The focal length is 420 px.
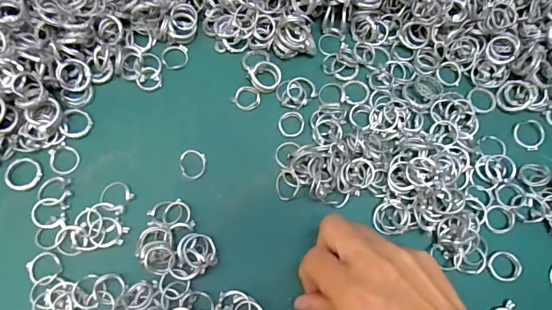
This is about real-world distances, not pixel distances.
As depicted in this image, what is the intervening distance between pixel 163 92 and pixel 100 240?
120 mm

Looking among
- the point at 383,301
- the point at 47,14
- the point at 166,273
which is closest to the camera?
the point at 383,301

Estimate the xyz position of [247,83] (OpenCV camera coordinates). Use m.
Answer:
(-0.022, -0.057, 0.331)

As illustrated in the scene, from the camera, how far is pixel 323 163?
0.977 feet

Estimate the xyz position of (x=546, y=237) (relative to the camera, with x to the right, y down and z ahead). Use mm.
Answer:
(189, 57, 292)

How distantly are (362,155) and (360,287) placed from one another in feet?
0.344

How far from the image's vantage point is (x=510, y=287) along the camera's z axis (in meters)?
0.277

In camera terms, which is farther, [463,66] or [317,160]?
[463,66]

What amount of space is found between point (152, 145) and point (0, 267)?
129 millimetres

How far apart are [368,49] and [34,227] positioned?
28.4 centimetres

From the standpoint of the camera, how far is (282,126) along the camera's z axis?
0.319m

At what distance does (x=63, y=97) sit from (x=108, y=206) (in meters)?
0.094

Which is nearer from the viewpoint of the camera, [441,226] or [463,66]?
[441,226]

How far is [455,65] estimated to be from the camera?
0.334 metres

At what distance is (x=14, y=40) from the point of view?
0.966 ft

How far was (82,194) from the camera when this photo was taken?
301mm

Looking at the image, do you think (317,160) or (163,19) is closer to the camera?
(317,160)

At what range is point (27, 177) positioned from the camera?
0.991ft

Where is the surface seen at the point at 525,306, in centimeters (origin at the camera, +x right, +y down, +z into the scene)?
(16.3, 9.9, 27.2)

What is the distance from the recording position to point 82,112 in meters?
0.319

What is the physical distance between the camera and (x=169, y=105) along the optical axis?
0.325 m

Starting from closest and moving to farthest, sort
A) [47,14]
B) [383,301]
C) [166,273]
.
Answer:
[383,301] → [166,273] → [47,14]

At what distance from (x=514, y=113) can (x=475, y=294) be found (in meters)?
0.144
